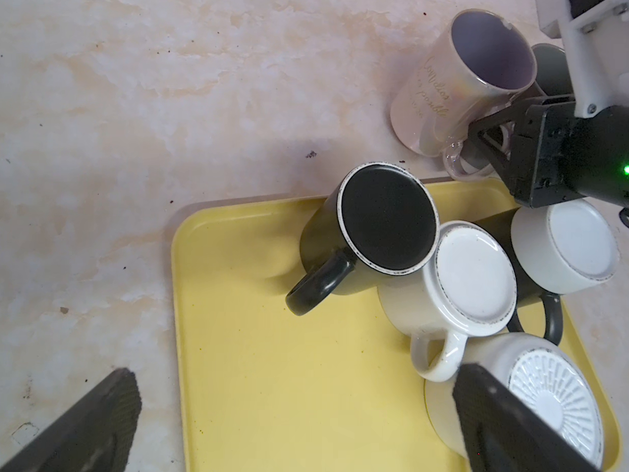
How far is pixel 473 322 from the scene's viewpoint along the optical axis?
259 millimetres

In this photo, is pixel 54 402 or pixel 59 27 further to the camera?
pixel 59 27

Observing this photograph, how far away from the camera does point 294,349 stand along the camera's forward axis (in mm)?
296

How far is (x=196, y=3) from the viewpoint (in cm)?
36.6

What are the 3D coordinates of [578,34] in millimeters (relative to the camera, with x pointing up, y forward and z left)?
(121, 217, -170)

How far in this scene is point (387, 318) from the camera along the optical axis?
0.329 meters

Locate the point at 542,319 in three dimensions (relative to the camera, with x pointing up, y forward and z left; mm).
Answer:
(-77, 378, -234)

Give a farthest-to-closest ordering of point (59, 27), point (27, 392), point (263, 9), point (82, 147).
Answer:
point (263, 9)
point (59, 27)
point (82, 147)
point (27, 392)

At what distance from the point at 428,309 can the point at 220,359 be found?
0.164 m

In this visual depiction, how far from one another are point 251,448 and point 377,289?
6.27 inches

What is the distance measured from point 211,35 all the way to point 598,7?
0.339m

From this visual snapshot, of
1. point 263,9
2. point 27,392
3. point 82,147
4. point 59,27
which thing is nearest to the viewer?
point 27,392

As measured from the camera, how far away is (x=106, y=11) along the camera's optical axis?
33.1 cm

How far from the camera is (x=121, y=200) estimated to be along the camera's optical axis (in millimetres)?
287

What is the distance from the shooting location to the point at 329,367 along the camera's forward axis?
301 millimetres

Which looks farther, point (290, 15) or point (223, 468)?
point (290, 15)

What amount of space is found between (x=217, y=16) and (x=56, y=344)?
1.134 feet

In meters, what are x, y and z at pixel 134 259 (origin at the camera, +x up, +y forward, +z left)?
(-0.017, 0.278, 0.149)

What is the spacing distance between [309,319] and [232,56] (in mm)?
275

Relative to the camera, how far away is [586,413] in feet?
0.847

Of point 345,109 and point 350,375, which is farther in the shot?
point 345,109

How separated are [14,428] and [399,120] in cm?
40.8

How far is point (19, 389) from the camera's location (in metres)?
0.237
